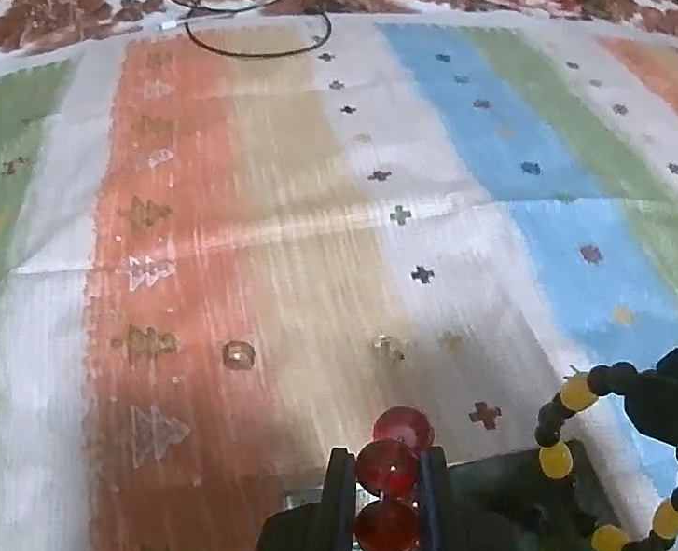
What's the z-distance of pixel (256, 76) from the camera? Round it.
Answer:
~0.59 m
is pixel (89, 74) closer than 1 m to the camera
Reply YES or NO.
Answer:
YES
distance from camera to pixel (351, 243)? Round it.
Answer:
~0.41 m
